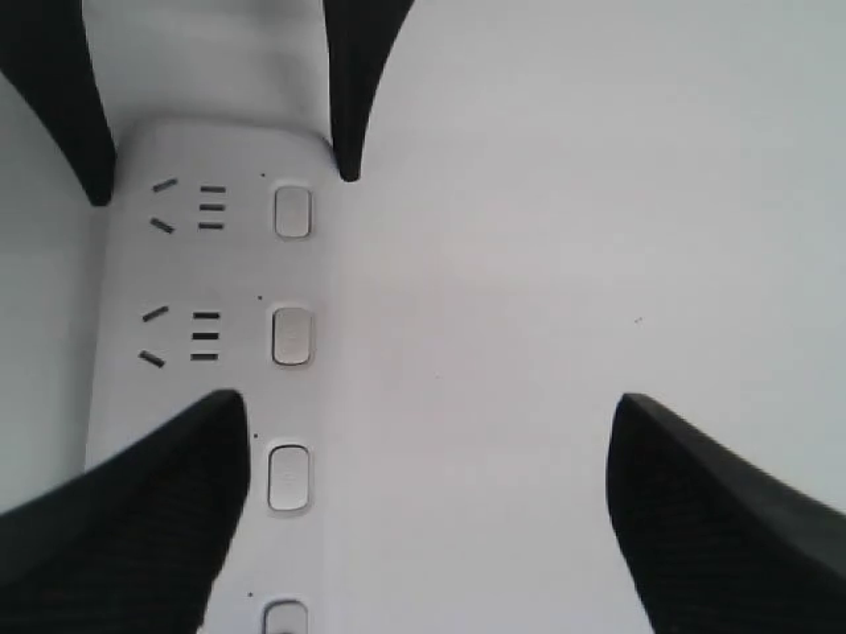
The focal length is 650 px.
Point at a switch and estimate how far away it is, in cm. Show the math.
Position in the image: (288, 461)
Endpoints: (289, 445), (289, 510)
Apparent span = 510 - 445 = 65 px
Real span ≈ 1.9 cm
Distance = focal length * real span / apparent span = 650 * 1.9 / 65 = 19.0 cm
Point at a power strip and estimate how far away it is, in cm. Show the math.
Position in the image: (216, 293)
Endpoints: (96, 374), (320, 380)
Apparent span = sqrt((320 - 96)^2 + (380 - 374)^2) = 224 px
Real span ≈ 6.5 cm
Distance = focal length * real span / apparent span = 650 * 6.5 / 224 = 18.9 cm
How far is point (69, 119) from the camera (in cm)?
18.9
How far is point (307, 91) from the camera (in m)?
0.257
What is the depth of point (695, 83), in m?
0.299
